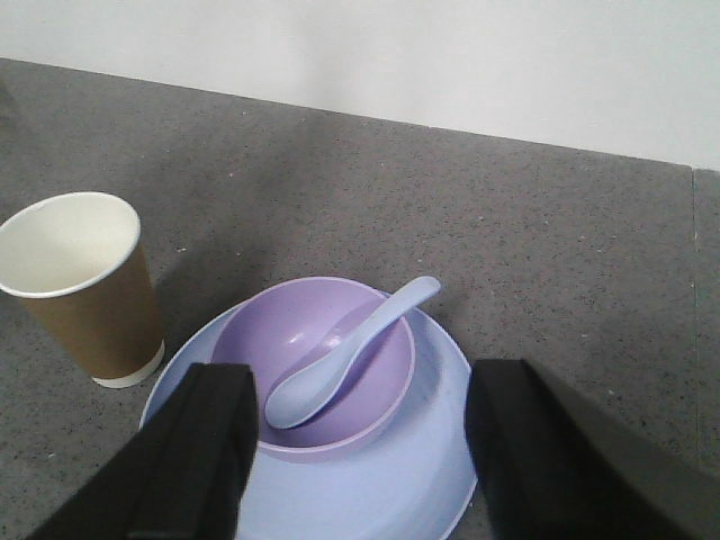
> Is pixel column 551, row 385 nearer to the point the photo was taken from than the plate at column 371, row 484? Answer yes or no.
yes
> does the camera sit more than 30 inches from the cup at column 79, row 286
Answer yes or no.
no
> How far from the plate at column 371, row 484 is the cup at column 79, row 286?
~8.5 inches
> Length of the straight line joining pixel column 551, row 385 and pixel column 324, row 136?
~22.8 inches
> Find the depth of pixel column 381, row 173.
~23.4 inches
